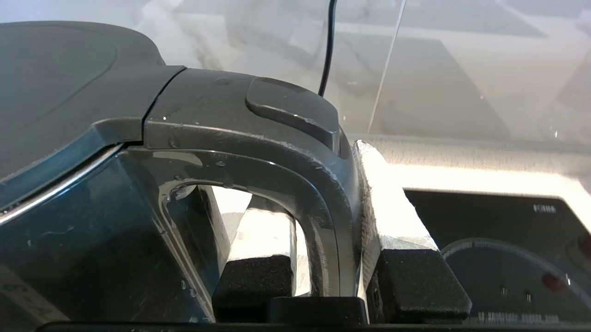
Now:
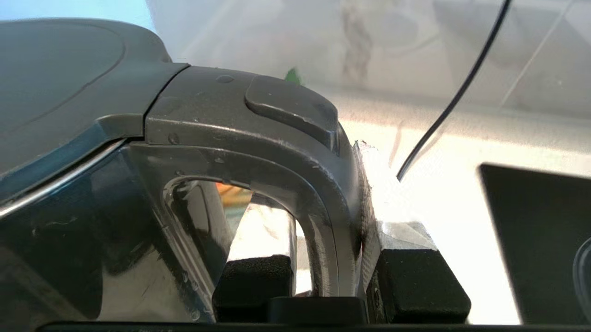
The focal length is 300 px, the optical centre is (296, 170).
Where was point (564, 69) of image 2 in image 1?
[410, 95]
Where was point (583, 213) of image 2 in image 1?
[440, 226]
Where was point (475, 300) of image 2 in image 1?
hidden
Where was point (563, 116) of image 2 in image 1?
[424, 136]
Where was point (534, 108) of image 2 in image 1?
[398, 131]
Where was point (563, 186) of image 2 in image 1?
[426, 202]
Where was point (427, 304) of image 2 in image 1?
on the gripper
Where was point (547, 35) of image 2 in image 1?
[385, 67]
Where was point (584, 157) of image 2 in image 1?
[447, 171]
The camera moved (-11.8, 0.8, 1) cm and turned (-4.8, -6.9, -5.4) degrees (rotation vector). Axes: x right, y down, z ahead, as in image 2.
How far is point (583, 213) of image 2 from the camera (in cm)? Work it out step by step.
Same point in image 1: (440, 226)
Lens distortion: small
With the camera's turn undone = (440, 226) rotated by (4.8, 6.9, 5.4) degrees = (480, 219)
Parallax in x = 480 - 583 = -103 px
Pixels from centre = 480 - 296 = 184 px
Depth = (focal length * move right - pixels from centre * move ahead) / parallax = (300 * (-11.8) - 184 * 1) / (-103) = (-3540 - 184) / (-103) = -3724 / (-103) = 36.2 cm
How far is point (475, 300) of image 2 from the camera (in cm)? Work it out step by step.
Same point in image 1: hidden, so can't triangulate
Estimated depth ≈ 29.2 cm
